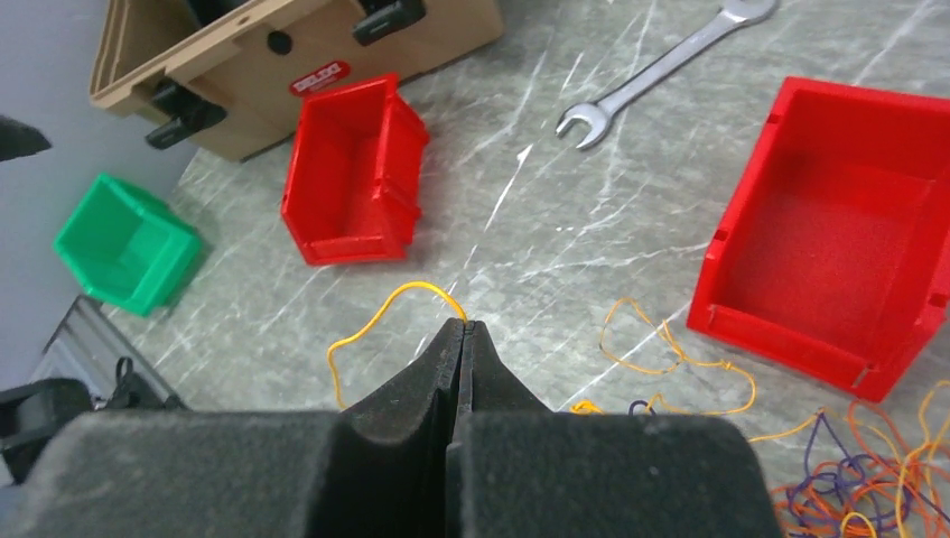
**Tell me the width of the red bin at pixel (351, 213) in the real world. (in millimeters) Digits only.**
132

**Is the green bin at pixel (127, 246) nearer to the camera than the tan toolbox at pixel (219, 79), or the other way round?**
tan toolbox

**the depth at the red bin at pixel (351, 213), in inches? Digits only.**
21.8

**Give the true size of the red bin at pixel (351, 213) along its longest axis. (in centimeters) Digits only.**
18.5

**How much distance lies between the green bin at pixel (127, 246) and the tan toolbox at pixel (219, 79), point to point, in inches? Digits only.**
13.7

